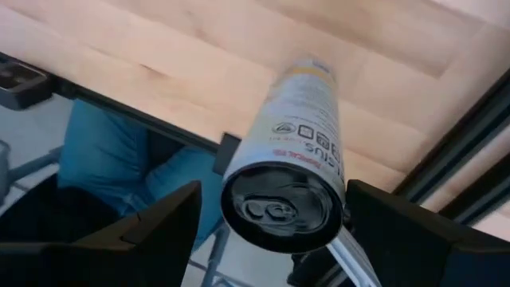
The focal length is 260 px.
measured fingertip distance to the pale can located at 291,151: 2.0 centimeters
